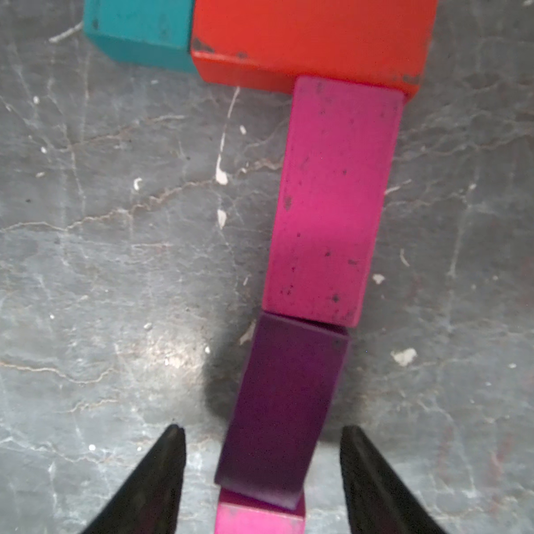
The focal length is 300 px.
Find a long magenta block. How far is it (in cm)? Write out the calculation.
Position in the image: (346, 117)
Endpoints: (279, 194), (381, 209)
Apparent size = sqrt((381 - 279)^2 + (209 - 194)^2) = 103 px
Real size: about 2.8 cm
Depth = focal length * real size / apparent size = 300 * 2.8 / 103 = 8.2 cm
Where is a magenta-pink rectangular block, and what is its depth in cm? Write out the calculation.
Position in the image: (245, 516)
Endpoints: (217, 511), (305, 511)
Apparent size = 305 - 217 = 88 px
Real size: about 2.9 cm
Depth = focal length * real size / apparent size = 300 * 2.9 / 88 = 9.9 cm
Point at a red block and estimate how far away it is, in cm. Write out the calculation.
Position in the image: (260, 43)
Endpoints: (191, 48), (427, 48)
Apparent size = 427 - 191 = 236 px
Real size: about 5.9 cm
Depth = focal length * real size / apparent size = 300 * 5.9 / 236 = 7.5 cm
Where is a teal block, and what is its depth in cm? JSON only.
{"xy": [138, 30], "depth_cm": 7.7}
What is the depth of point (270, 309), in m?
0.088
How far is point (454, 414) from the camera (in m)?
0.105
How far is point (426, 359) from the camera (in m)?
0.102
